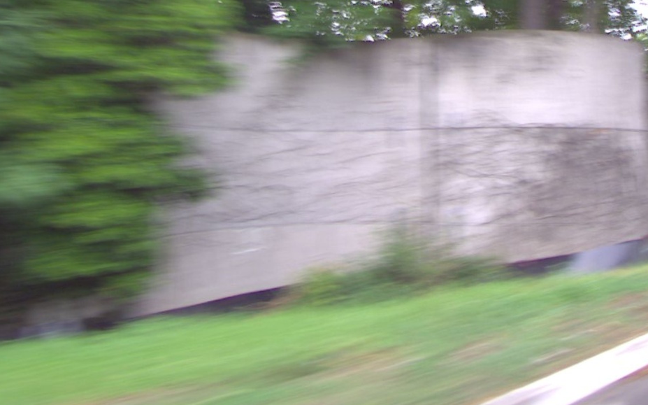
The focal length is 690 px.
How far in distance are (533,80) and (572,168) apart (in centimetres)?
150

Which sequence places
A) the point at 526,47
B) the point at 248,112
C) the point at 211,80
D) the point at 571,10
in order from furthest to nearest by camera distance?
the point at 571,10 > the point at 248,112 > the point at 526,47 > the point at 211,80

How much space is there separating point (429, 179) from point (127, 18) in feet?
18.1

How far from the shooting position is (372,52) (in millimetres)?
11695

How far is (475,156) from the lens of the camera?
35.9 ft

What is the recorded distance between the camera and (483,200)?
10920 millimetres

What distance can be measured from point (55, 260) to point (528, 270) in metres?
6.58

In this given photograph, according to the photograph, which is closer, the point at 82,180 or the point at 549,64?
the point at 82,180

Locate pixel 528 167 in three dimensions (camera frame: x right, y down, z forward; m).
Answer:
(3.26, -0.53, 10.74)

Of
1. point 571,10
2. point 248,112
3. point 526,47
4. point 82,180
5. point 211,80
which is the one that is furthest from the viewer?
point 571,10

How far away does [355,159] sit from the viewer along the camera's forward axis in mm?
11819

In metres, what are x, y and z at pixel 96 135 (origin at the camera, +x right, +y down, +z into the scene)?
(-2.41, -0.71, 7.81)

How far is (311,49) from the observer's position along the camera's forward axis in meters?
11.7

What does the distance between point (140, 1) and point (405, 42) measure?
4.94 metres

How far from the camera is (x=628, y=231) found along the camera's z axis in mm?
11294

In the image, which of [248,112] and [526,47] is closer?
[526,47]

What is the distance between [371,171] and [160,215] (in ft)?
14.6

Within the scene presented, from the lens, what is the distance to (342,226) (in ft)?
39.0

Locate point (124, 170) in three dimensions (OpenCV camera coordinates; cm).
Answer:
(-209, -34, 770)

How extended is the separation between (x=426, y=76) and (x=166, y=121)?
4.20 metres

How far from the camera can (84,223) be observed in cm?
829

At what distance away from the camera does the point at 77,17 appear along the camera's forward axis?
8.01 m

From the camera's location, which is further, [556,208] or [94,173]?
[556,208]
